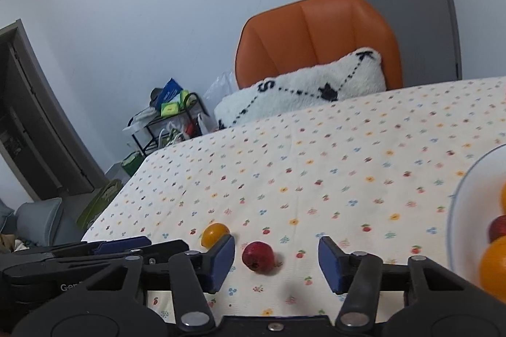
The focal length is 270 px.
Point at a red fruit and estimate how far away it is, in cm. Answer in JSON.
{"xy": [257, 255], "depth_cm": 19.7}
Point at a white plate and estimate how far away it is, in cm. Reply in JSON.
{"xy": [462, 187], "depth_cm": 15.1}
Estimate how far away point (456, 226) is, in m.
0.134
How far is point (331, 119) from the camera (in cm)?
36.3
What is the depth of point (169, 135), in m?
1.808
